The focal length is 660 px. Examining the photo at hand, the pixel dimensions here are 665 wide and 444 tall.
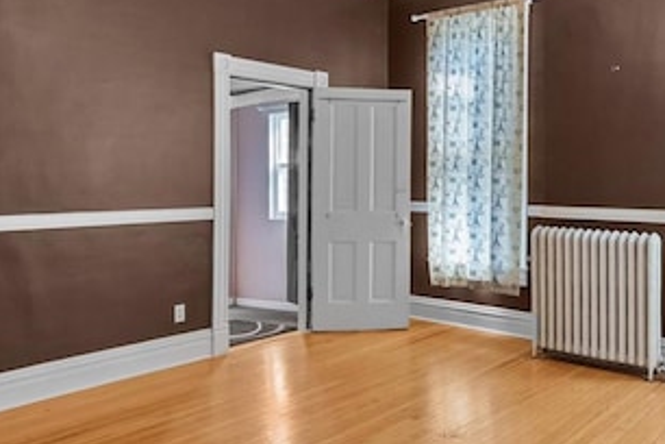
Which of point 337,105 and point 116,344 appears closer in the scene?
point 116,344

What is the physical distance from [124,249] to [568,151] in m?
3.12

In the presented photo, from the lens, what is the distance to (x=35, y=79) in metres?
4.11

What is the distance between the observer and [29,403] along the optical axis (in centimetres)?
413

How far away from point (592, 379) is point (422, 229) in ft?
7.31

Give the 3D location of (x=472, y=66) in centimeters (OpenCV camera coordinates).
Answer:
(119, -131, 539)

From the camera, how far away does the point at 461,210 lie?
18.1ft

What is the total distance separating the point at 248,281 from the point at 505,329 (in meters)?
2.97

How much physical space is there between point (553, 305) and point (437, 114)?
1.97 meters

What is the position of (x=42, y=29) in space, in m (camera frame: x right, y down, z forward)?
(-1.66, -1.13, 4.12)

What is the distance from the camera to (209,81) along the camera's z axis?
4.87m

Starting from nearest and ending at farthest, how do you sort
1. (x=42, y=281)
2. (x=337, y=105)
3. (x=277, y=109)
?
(x=42, y=281), (x=337, y=105), (x=277, y=109)

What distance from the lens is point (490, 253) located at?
533cm

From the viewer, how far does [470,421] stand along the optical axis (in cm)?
351

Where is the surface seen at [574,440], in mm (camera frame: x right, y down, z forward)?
(1198, 1073, 3177)

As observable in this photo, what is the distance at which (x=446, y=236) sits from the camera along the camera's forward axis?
18.4 feet

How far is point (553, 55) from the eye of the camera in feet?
15.5

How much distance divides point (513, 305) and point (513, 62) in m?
1.98

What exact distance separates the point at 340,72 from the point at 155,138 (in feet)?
5.99

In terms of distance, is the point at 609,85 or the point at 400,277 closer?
the point at 609,85

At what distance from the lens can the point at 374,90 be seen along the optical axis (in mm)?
5655

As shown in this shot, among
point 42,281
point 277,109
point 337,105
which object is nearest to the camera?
point 42,281

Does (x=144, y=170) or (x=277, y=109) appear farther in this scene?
(x=277, y=109)
